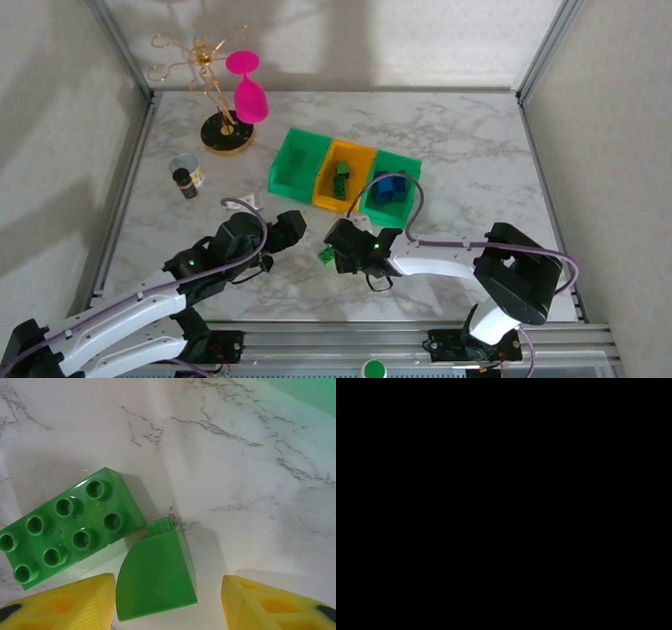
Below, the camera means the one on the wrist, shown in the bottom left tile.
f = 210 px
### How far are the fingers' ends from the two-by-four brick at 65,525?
5.3 centimetres.

